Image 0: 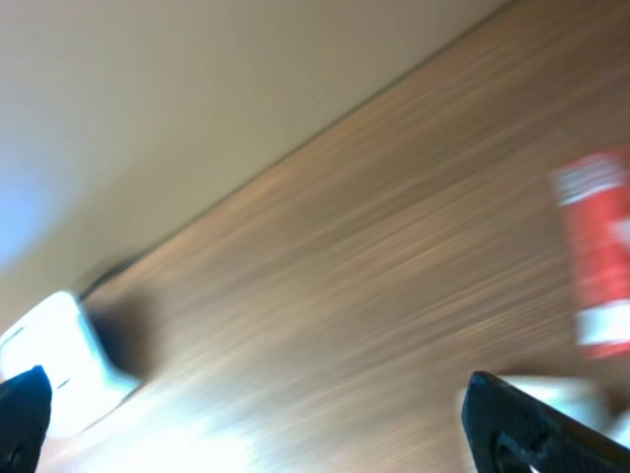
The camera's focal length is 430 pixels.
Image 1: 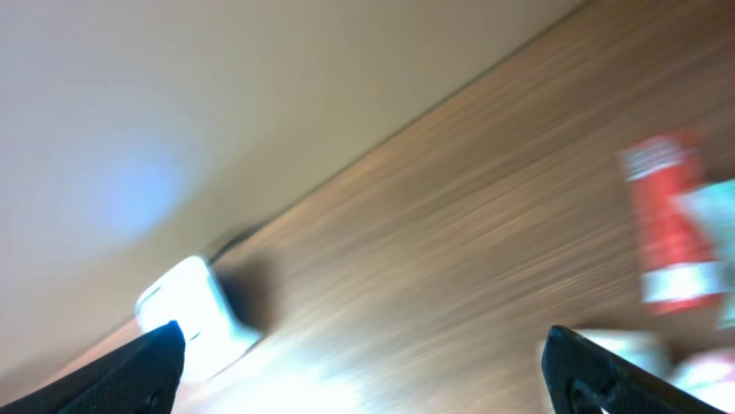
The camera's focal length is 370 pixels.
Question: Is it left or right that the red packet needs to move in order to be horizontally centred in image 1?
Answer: left

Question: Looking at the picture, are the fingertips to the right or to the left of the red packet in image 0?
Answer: left

